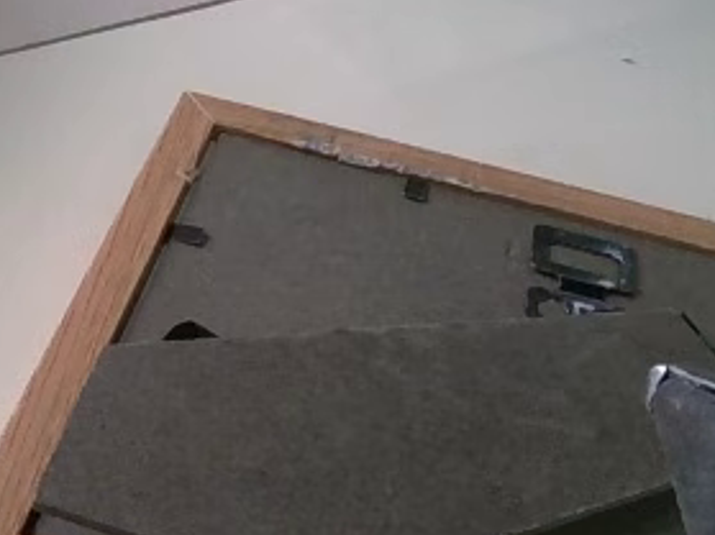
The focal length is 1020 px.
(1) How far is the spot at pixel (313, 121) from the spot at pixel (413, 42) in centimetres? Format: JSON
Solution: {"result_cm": 6.9}
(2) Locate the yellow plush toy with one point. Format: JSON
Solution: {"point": null}
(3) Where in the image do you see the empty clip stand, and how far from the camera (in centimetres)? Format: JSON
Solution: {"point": null, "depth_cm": null}
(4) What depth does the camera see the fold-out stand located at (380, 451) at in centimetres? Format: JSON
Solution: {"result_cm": 14.0}
